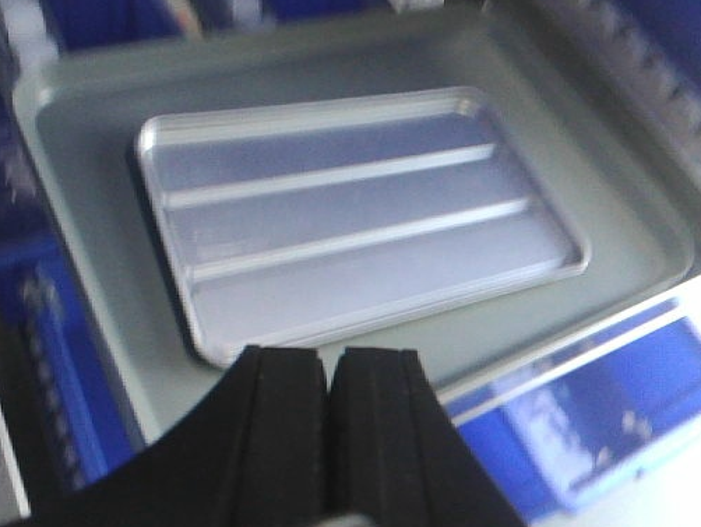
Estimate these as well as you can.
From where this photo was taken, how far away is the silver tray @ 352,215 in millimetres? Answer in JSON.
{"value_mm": 370}

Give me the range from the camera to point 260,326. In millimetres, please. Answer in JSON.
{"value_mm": 310}

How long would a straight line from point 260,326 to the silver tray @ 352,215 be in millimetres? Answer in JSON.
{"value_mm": 91}

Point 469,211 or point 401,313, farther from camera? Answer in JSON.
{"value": "point 469,211"}

